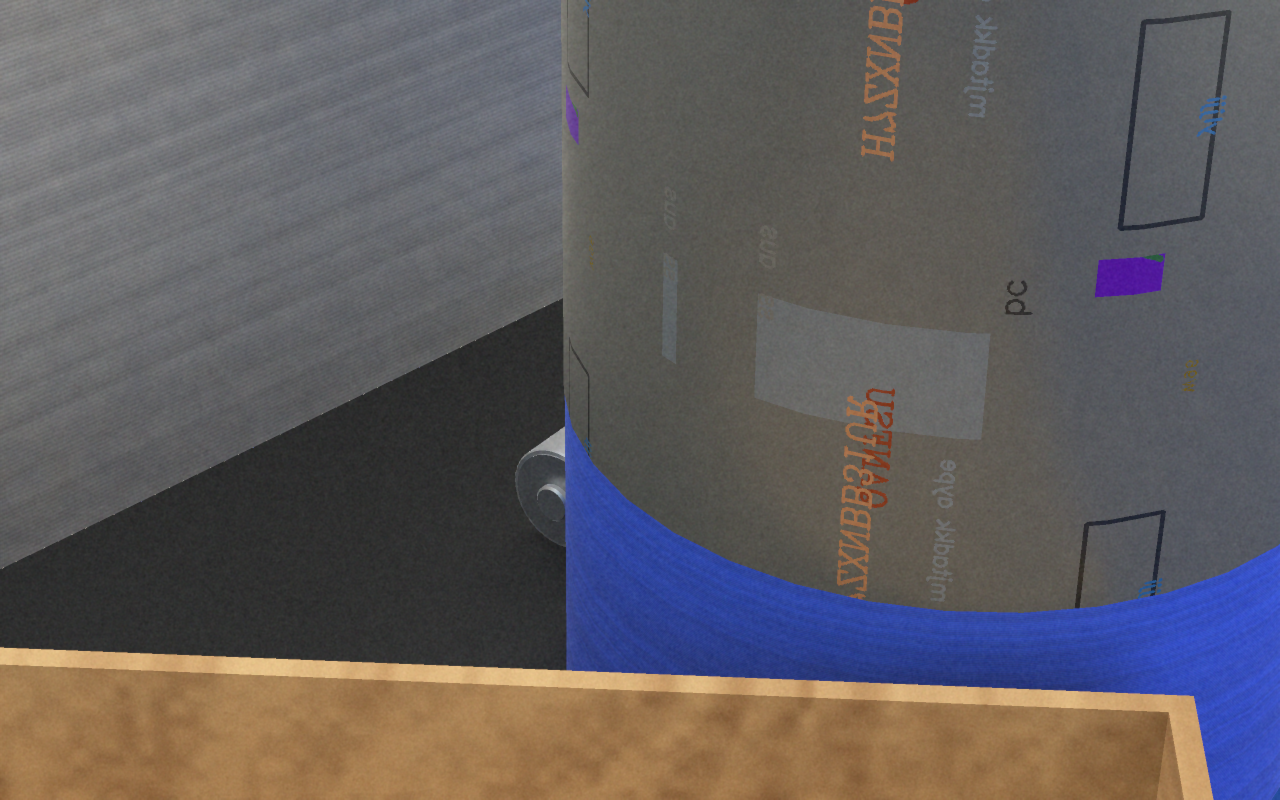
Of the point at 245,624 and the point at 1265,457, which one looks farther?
the point at 245,624

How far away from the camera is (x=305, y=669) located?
0.888ft

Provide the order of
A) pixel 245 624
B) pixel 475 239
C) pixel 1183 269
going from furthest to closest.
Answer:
pixel 475 239 > pixel 245 624 > pixel 1183 269

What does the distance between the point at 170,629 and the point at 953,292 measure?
0.125 m

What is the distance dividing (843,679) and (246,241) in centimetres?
11.5

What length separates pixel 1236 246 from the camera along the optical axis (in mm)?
256

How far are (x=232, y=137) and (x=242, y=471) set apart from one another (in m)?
0.047

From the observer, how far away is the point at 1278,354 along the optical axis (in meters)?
0.267

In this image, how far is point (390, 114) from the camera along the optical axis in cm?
36.6

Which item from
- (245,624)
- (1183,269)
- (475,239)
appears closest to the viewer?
(1183,269)

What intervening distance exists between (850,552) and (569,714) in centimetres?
3.2

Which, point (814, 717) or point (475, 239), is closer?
point (814, 717)

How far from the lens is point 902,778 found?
0.893ft

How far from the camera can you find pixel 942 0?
9.41 inches

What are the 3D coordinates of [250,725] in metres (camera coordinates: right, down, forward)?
(-0.039, 0.032, 0.273)

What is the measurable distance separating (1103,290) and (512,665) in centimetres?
10.5

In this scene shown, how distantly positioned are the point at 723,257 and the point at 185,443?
4.79 inches

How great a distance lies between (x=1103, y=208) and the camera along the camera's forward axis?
249mm

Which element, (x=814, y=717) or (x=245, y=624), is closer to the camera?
(x=814, y=717)

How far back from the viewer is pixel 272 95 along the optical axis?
349 millimetres

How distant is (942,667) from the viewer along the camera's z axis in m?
0.276

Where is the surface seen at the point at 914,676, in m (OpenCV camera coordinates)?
(0.028, 0.028, 0.277)

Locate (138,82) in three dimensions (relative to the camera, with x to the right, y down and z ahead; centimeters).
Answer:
(-6.1, -3.9, 33.3)
